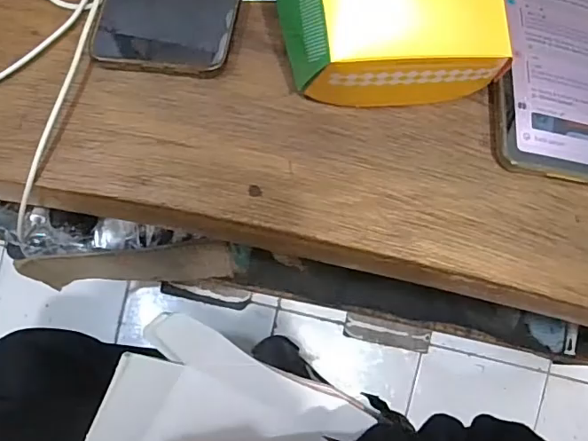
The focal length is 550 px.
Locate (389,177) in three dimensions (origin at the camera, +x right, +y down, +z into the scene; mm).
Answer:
(50, -23, 284)

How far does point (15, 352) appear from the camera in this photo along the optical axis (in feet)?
1.542

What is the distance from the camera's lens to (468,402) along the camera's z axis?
1030 mm

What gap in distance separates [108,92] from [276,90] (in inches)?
3.62

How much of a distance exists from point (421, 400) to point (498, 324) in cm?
23.3

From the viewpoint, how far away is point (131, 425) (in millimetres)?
340

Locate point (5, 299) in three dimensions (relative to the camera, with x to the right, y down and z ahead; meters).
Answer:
(-0.603, 0.146, 1.018)

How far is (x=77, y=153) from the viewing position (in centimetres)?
27.6

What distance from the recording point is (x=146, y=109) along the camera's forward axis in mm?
283

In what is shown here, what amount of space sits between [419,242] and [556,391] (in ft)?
3.308

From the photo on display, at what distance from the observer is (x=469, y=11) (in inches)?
9.24

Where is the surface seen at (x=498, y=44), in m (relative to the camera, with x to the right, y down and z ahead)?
(0.098, -0.088, 0.241)

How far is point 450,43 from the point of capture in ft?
0.776

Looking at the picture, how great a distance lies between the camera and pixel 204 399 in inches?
13.59

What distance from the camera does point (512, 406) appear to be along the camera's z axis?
3.394 feet
